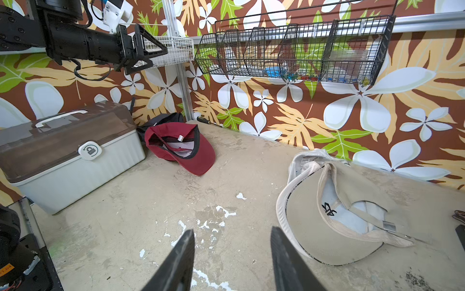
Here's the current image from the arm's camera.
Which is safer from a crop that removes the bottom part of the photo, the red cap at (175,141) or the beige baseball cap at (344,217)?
the red cap
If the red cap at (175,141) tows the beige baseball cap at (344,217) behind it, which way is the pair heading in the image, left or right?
left
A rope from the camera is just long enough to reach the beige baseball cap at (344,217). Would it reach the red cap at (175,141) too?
no
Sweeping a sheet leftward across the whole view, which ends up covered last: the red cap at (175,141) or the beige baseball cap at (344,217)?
the red cap
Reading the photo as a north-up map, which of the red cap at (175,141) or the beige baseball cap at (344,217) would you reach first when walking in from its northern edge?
the red cap
